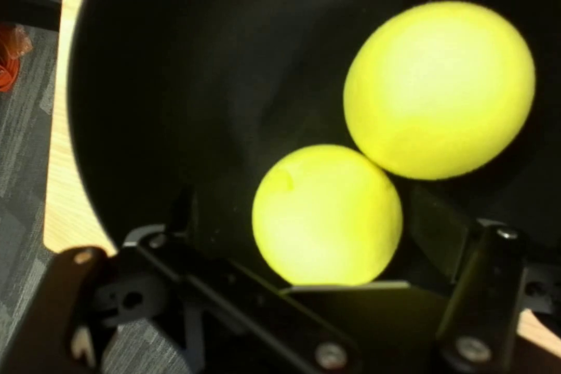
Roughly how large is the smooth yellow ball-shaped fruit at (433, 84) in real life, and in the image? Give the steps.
Physical size ≈ 6.4 cm
Edges: (378, 29), (500, 151)
Size in pixels = sqrt((500 - 378)^2 + (151 - 29)^2) = 173 px
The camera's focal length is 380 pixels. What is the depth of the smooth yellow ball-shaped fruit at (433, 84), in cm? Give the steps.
Depth = focal length * physical size / size in pixels = 380 * 6.4 / 173 = 14.1 cm
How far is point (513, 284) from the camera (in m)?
0.085
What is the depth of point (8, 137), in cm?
149.7
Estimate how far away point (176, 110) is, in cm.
20.7
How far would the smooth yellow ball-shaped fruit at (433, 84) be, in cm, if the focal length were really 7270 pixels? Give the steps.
Depth = focal length * physical size / size in pixels = 7270 * 6.4 / 173 = 268.9 cm
